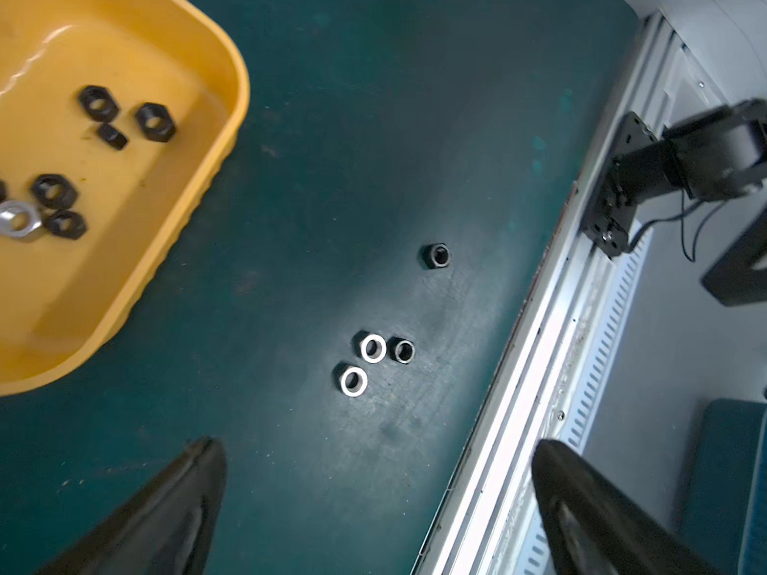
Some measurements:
the box @ (x=83, y=293) lateral displacement ... Left: 21 centimeters
end effector to the box @ (x=83, y=293) axial ... 14 centimeters
